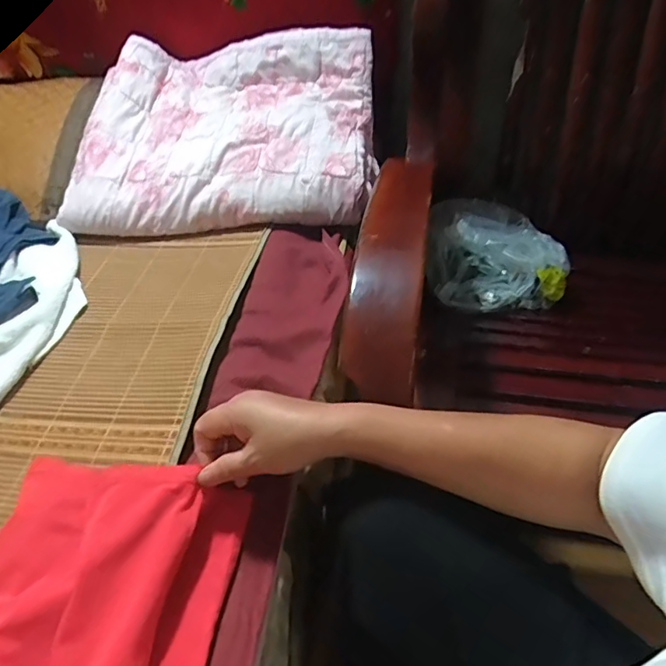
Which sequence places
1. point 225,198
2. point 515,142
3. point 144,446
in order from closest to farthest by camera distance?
1. point 144,446
2. point 225,198
3. point 515,142

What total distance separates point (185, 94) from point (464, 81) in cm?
45.7

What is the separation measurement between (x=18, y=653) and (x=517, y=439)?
15.34 inches

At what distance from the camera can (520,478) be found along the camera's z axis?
0.39 meters

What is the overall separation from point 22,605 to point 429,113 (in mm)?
917

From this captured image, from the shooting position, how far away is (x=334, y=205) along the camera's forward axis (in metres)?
0.72

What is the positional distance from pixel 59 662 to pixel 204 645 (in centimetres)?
9.8

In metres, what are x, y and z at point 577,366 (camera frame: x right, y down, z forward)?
(0.336, 0.046, 0.723)

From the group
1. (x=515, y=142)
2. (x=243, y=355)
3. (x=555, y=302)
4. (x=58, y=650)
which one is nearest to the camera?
(x=58, y=650)

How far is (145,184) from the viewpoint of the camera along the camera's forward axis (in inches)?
29.42

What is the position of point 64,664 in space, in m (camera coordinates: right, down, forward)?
(-0.187, 0.231, 0.366)

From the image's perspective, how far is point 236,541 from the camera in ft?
1.47

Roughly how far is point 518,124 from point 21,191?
32.41 inches

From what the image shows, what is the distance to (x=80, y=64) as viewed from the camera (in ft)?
3.09

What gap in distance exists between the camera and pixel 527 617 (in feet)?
1.28

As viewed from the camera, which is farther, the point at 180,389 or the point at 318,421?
the point at 180,389

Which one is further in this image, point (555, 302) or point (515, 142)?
point (515, 142)

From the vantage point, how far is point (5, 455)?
523 mm

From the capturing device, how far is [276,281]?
65.9 cm

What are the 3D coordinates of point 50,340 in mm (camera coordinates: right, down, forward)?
(-332, 9, 617)

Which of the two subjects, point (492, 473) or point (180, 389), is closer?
point (492, 473)

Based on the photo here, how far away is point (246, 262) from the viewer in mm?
671

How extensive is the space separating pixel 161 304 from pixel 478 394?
418 millimetres
